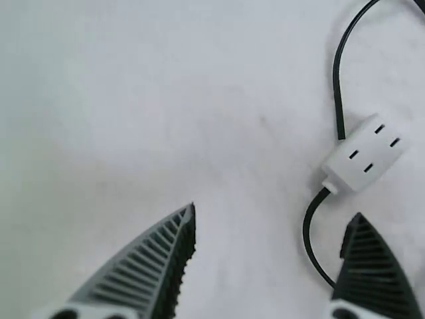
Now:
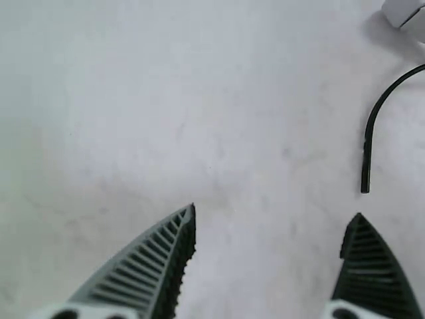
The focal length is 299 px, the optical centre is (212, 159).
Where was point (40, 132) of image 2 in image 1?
[50, 159]
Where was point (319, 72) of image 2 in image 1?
[276, 32]
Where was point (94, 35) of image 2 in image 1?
[62, 55]
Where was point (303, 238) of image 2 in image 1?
[291, 191]
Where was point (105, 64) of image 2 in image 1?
[81, 81]
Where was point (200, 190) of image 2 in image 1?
[197, 173]
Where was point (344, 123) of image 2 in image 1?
[310, 79]
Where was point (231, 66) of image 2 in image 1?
[193, 51]
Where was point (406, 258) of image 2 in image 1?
[383, 186]
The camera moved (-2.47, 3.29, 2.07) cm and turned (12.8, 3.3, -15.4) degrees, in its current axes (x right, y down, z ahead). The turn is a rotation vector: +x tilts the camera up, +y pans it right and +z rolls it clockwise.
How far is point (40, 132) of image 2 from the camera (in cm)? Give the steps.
In image 1: (50, 159)
Lens distortion: small
With the camera's turn undone = (50, 159) rotated by (-12.8, -3.3, 15.4) degrees = (23, 179)
Shift in y = 179 - 132 = 47 px
Pixels from centre = 179 - 159 = 20 px
Depth = (focal length * move down - pixels from centre * move ahead) / shift = (299 * 3.29 - 20 * 2.07) / 47 = (983.71 - 41.4) / 47 = 942.31 / 47 = 20.0 cm
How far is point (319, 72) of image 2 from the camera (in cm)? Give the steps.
In image 1: (276, 32)
Lens distortion: small
With the camera's turn undone = (276, 32) rotated by (-12.8, -3.3, 15.4) degrees = (276, 123)
Shift in y = 123 - 72 = 51 px
Pixels from centre = 123 - 159 = -36 px
Depth = (focal length * move down - pixels from centre * move ahead) / shift = (299 * 3.29 - (-36) * 2.07) / 51 = (983.71 - (-74.52)) / 51 = 1058.23 / 51 = 20.7 cm
